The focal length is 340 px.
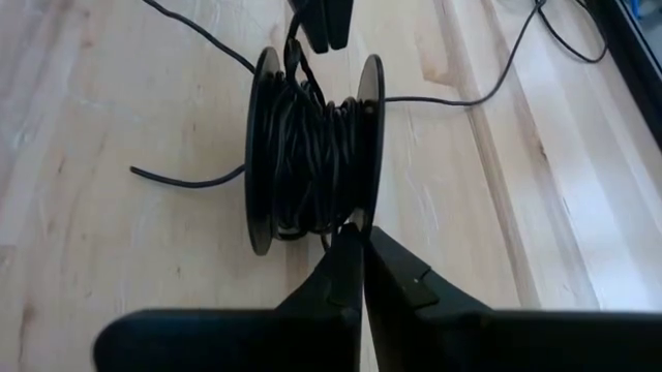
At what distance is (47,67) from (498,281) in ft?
0.722

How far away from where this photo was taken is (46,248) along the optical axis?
0.108 meters

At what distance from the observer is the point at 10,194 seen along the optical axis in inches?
4.33

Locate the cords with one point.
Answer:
(311, 157)

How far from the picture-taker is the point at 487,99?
22.0 cm

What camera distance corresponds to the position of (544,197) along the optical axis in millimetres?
202

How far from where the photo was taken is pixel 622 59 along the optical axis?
0.306 m

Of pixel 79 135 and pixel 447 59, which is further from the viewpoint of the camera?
pixel 447 59

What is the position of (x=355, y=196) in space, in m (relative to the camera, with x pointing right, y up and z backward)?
(0.008, -0.004, -0.107)

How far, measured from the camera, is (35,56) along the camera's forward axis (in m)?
0.130

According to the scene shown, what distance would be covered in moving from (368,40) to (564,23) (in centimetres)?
22.5

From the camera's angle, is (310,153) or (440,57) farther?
(440,57)

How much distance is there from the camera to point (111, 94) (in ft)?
0.442

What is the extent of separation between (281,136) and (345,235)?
0.036 m

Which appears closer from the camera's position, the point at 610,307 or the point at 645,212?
the point at 610,307

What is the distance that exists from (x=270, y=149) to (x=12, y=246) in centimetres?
8.8

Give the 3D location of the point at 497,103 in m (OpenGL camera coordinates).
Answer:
(0.112, 0.054, -0.222)

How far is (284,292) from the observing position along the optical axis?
0.128 m
